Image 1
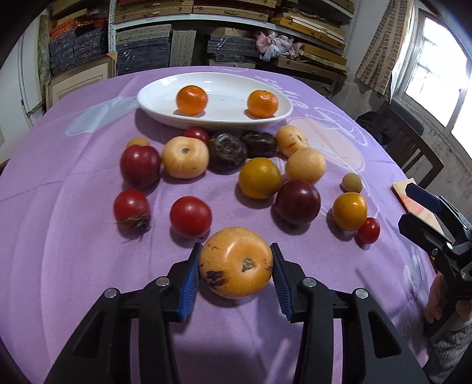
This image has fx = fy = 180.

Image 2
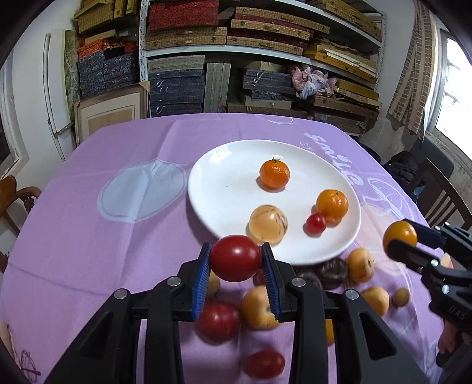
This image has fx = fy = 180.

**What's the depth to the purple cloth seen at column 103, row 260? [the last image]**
About 17.7 cm.

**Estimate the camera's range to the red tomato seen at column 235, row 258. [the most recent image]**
About 10.0 cm.

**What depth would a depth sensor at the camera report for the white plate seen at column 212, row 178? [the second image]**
About 28.3 cm.

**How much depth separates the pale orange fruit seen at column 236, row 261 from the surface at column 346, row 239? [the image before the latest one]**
About 6.5 cm.

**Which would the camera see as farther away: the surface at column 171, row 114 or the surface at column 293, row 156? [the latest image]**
The surface at column 171, row 114.

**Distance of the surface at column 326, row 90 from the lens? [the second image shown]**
About 104.4 cm.

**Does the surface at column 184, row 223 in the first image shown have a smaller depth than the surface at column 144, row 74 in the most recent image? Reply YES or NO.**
YES.

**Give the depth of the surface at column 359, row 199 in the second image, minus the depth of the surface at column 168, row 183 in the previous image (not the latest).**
13.5 cm.

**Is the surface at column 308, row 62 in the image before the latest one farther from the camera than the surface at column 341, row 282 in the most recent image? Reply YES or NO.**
YES.

